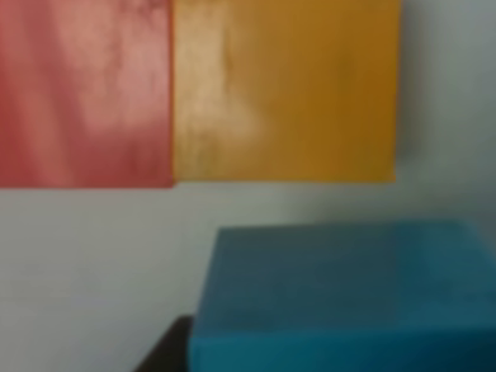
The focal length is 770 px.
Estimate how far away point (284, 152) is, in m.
0.14
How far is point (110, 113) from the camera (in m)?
0.14
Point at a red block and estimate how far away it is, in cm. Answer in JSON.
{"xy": [58, 46], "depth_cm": 14.3}
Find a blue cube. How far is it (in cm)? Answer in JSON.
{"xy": [374, 342], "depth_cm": 10.5}
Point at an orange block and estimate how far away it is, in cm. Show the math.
Position in the image: (287, 39)
Endpoints: (174, 66), (396, 69)
Size in the image = sqrt((396 - 174)**2 + (69 - 66)**2) = 222 px
Real size ~ 4.1 cm
Depth = focal length * real size / size in the image = 770 * 4.1 / 222 = 14.2 cm
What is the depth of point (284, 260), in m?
0.13
